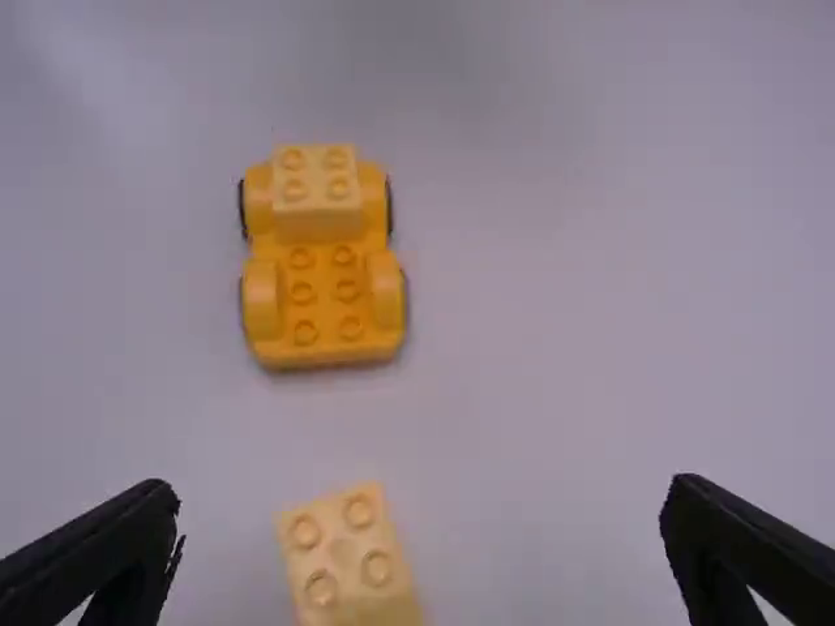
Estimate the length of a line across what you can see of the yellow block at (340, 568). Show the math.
Actual size ≈ 3.3 cm
Endpoints: (290, 582), (402, 552)
Apparent size = √((402 − 290)² + (582 − 552)²) = 116 px
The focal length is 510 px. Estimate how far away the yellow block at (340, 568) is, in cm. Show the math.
Depth = focal length × actual size / apparent size = 510 × 3.3 / 116 = 14.5 cm
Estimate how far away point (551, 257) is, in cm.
24.1
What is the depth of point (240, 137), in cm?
25.7
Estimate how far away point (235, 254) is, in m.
0.220
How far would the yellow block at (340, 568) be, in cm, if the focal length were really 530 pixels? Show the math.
Depth = focal length × actual size / apparent size = 530 × 3.3 / 116 = 15.1 cm
